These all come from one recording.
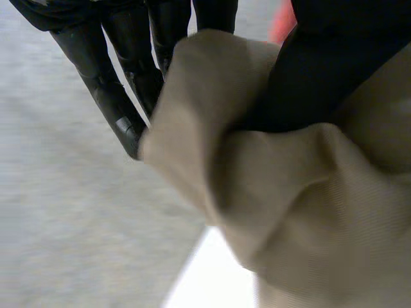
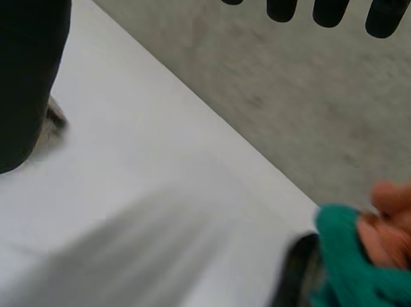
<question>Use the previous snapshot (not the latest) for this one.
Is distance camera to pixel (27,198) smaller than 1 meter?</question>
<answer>yes</answer>
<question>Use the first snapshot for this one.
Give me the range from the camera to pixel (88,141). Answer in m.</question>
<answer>about 0.623 meters</answer>
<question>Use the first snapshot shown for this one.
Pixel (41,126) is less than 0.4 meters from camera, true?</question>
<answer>no</answer>
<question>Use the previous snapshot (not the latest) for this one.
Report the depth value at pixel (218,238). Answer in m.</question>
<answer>about 0.533 meters</answer>
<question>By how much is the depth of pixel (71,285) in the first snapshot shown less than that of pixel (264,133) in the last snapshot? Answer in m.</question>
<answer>0.160 meters</answer>
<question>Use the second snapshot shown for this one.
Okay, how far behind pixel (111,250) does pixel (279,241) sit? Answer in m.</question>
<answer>about 0.184 meters</answer>
